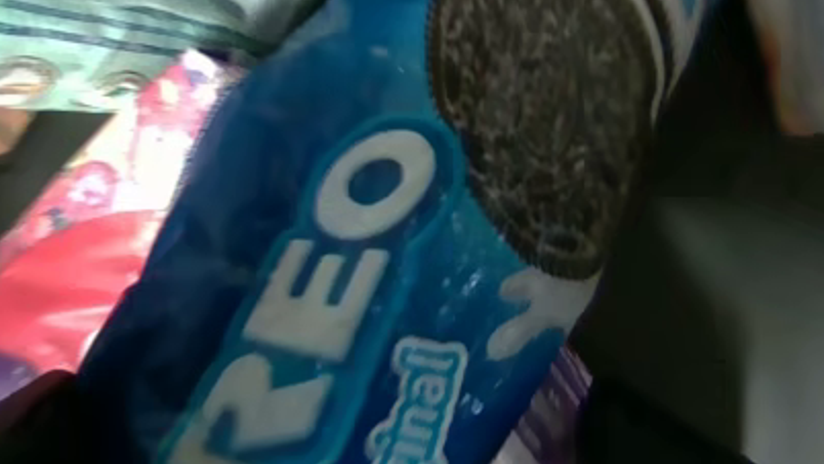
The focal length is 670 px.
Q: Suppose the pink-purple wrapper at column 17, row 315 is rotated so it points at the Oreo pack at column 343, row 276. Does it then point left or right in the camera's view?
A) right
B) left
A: A
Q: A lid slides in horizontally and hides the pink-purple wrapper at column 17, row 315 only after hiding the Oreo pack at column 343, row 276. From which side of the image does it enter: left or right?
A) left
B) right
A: B
